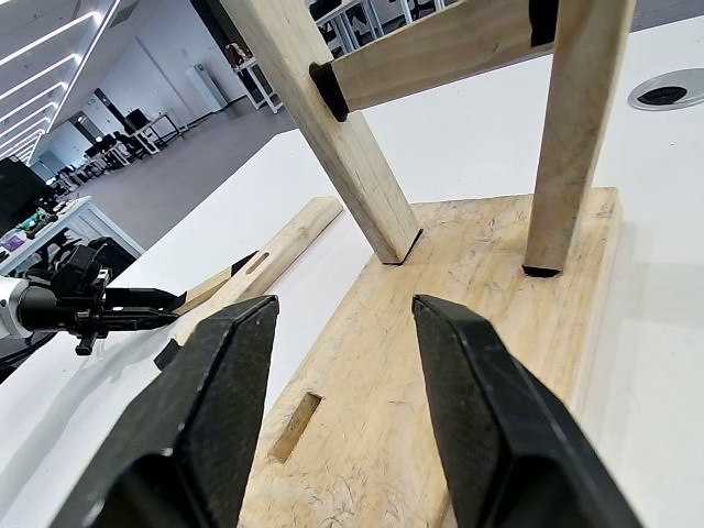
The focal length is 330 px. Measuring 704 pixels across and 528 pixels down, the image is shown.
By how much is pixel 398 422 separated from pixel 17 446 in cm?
48.3

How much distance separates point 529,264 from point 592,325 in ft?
0.13

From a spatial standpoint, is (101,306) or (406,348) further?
(101,306)

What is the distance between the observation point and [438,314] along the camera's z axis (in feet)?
0.27

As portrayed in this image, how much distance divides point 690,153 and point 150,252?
0.75 metres

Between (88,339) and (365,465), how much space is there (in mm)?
361

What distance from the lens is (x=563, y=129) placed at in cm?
12.1

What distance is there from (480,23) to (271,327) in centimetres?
13.4

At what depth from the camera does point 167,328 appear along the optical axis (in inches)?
15.32

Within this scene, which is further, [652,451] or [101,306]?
[101,306]

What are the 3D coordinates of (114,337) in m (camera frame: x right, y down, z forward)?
(-0.309, 0.068, 0.446)

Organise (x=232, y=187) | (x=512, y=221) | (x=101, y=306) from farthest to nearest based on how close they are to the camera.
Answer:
(x=232, y=187)
(x=101, y=306)
(x=512, y=221)

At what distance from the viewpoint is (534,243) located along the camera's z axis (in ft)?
0.52

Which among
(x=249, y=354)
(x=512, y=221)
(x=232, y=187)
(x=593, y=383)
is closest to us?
(x=249, y=354)

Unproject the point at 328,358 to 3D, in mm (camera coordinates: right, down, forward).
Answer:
(-11, 43, 199)

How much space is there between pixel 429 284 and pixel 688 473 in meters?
0.13

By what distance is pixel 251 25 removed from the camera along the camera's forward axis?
6.41 inches

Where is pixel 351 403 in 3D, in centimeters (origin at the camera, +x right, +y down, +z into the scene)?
(0.2, 6.0, 17.0)

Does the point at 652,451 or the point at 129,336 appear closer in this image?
the point at 652,451

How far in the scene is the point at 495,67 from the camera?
13.2 centimetres

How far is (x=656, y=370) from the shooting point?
0.14 metres

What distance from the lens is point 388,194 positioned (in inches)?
8.43

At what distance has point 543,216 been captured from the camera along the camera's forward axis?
0.482ft
